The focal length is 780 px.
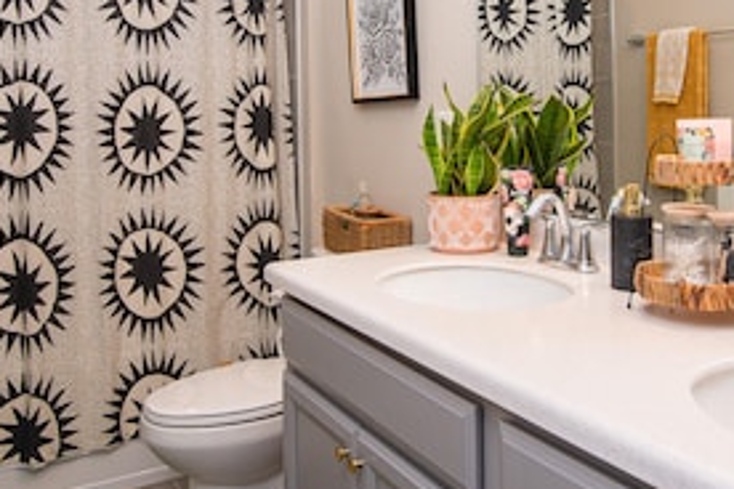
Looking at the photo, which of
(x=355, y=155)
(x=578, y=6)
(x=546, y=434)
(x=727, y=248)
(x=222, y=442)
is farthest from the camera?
(x=355, y=155)

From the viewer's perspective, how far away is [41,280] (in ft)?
8.16

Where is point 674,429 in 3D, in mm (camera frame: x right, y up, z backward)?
(303, -176, -777)

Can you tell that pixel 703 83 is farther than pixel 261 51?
No

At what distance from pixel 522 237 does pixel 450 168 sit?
0.24 metres

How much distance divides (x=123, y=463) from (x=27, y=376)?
42 centimetres

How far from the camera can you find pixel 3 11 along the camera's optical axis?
2.32 metres

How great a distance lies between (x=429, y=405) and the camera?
1133 mm

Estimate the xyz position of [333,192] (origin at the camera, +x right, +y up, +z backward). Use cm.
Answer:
(-10, 18, -263)

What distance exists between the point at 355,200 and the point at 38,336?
1019 mm

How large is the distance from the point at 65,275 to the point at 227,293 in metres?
0.50

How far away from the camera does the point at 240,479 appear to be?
2128mm

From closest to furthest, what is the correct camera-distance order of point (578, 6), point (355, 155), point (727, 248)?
1. point (727, 248)
2. point (578, 6)
3. point (355, 155)

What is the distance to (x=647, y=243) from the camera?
4.29 ft

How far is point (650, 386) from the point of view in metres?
0.89

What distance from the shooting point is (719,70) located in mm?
1251

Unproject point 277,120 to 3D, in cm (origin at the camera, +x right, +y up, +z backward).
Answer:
(-30, 44, -272)

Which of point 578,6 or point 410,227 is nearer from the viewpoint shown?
point 578,6

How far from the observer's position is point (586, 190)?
5.22 feet

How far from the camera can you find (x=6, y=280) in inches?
96.5

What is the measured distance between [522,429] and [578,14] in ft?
3.01

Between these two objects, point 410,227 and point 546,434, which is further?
point 410,227

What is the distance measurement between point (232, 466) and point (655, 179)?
1.28m
